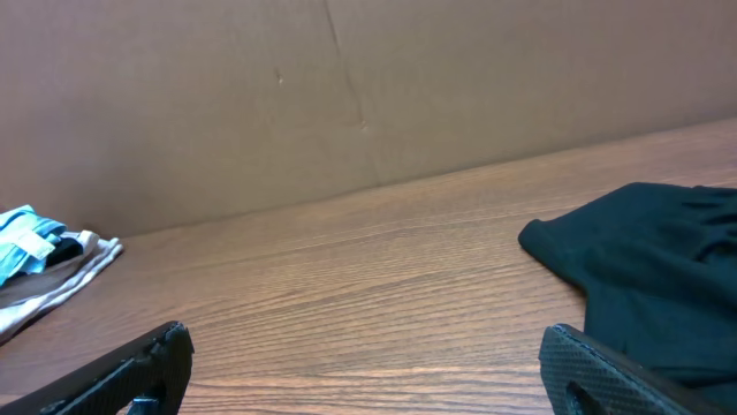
Horizontal alignment with the black garment at x=645, y=277 requires moving which way, left or right?
Right!
Would moving the gripper 3 inches in its pointing direction leave it still before the black garment at x=645, y=277? (yes/no)
Yes
